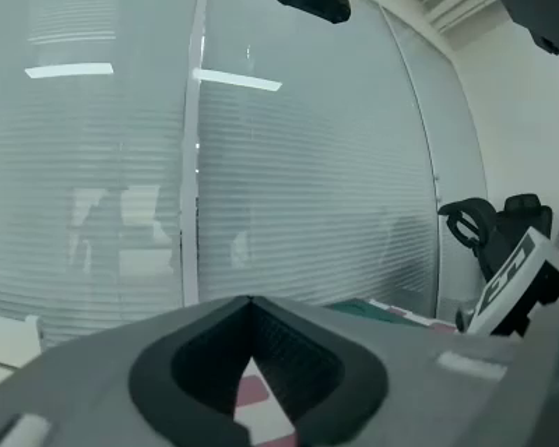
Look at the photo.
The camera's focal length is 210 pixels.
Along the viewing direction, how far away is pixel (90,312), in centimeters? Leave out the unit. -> 34.3
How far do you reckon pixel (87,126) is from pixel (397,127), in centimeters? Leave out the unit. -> 103.7
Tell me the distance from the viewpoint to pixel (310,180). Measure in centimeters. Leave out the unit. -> 57.9
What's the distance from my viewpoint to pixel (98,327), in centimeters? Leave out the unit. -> 34.8
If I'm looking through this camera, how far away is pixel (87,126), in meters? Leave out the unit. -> 0.323
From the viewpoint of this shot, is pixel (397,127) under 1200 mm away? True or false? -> True.
